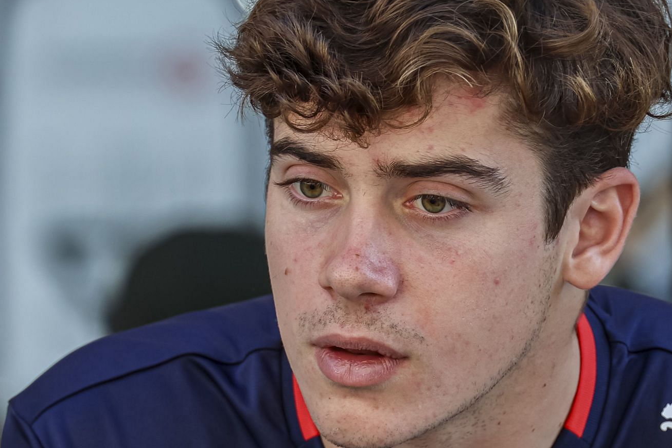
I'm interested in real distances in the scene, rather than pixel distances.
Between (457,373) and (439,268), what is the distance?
16 cm

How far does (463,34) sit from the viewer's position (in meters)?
2.70

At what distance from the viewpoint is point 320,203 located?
9.37 feet

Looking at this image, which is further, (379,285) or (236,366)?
(236,366)

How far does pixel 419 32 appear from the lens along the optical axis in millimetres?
2732

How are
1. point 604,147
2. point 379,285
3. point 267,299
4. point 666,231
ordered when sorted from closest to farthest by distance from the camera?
point 379,285
point 604,147
point 267,299
point 666,231

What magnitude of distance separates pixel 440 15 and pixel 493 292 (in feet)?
1.29

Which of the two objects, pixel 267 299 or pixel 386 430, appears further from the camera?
pixel 267 299

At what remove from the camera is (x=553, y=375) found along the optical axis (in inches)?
128

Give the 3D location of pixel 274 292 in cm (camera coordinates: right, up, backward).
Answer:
(-9, -10, -298)

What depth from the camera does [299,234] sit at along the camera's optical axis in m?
2.85

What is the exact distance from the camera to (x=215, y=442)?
3.20 meters

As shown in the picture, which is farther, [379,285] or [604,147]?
[604,147]

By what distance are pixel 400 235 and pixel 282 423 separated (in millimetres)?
630

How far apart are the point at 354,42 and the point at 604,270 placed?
1.95 feet

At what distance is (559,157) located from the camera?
9.66ft

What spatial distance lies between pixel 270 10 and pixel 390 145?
44cm

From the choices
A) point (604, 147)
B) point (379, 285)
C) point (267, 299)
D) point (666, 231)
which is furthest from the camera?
point (666, 231)

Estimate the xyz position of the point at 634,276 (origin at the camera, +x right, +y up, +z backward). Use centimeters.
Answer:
(81, -14, -540)

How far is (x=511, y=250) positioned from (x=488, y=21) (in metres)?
0.32

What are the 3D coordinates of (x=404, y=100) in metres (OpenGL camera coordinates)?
(0.09, 0.17, -2.68)

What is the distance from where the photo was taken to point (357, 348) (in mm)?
2720

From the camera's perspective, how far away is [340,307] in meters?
2.70
